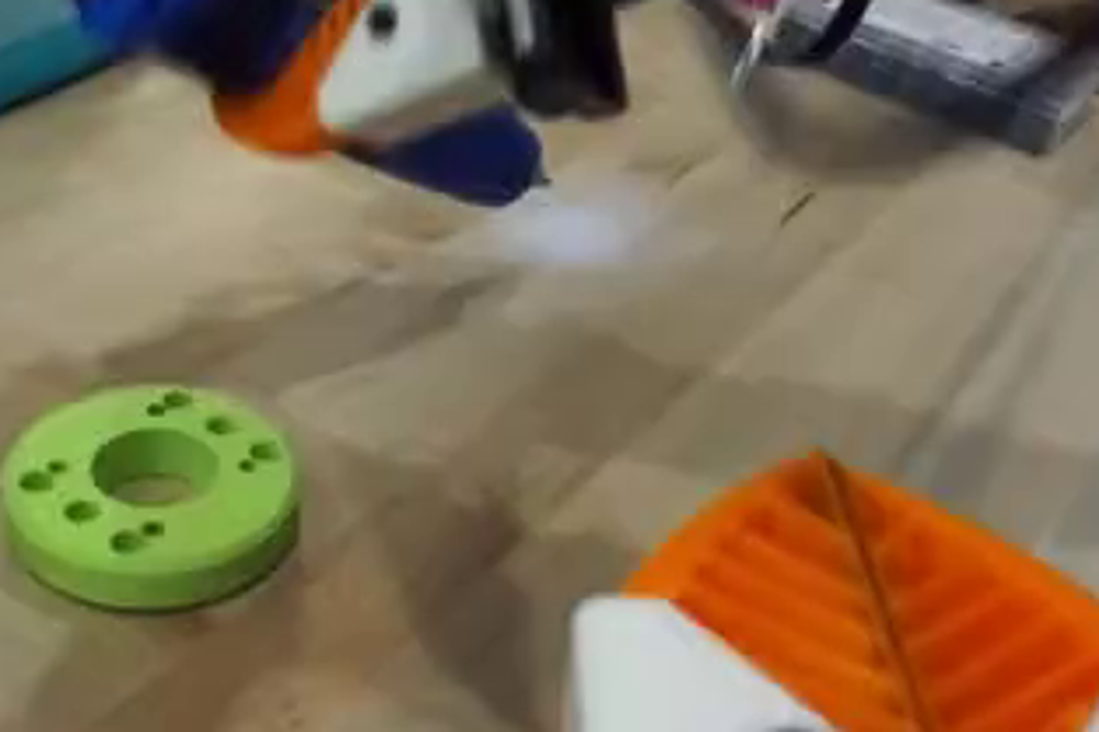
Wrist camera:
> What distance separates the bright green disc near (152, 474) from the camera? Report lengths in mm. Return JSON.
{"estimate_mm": 416}
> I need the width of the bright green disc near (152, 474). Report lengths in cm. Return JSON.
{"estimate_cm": 8.5}
